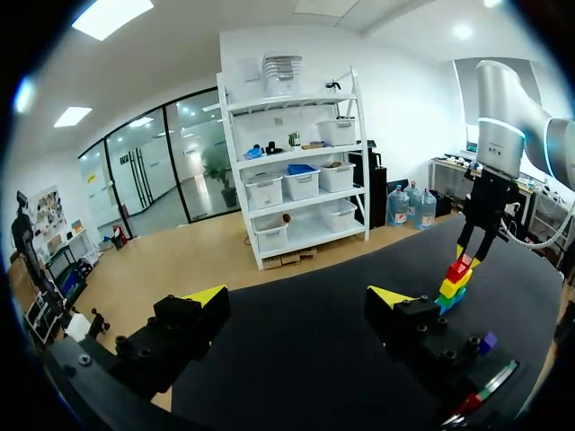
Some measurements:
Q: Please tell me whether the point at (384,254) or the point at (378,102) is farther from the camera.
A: The point at (378,102).
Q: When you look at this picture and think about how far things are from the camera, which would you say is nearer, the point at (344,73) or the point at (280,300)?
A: The point at (280,300).
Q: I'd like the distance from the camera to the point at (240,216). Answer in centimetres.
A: Approx. 297.8 centimetres.
